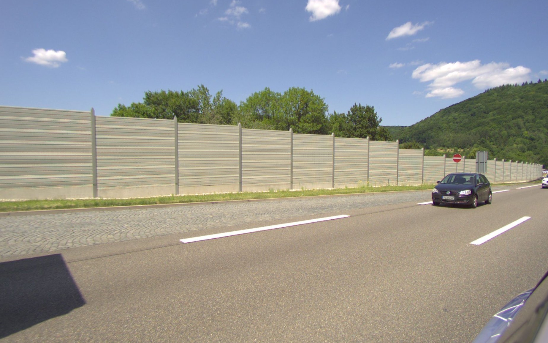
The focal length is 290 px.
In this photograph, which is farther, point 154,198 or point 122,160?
point 122,160

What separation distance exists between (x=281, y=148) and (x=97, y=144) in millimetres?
10962

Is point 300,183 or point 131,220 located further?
point 300,183

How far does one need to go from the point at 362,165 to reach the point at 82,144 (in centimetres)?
1974

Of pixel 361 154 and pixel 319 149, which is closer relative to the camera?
pixel 319 149

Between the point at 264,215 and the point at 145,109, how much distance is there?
3651cm

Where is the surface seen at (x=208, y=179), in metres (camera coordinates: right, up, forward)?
(-3.90, -0.47, 17.48)

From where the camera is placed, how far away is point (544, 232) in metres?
7.31

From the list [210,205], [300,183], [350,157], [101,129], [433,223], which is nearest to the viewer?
[433,223]

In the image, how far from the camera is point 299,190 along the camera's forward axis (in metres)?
19.5

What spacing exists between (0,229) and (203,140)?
10.9 m

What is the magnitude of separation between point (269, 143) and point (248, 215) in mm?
10464

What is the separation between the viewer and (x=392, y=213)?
1053cm

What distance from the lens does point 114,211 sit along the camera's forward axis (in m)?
10.2

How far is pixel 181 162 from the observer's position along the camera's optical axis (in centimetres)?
1659

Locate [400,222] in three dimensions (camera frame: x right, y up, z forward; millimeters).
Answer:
(3681, -1427, 8663)

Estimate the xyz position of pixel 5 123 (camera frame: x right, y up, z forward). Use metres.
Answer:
(-11.63, 1.98, 12.46)

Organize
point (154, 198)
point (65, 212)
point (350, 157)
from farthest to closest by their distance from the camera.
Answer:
point (350, 157)
point (154, 198)
point (65, 212)

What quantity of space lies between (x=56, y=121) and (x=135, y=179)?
4.31 m

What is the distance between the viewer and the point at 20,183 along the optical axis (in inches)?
505

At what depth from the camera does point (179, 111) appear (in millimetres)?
43503

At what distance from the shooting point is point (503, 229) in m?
7.75

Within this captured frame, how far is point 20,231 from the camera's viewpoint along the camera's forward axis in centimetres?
684
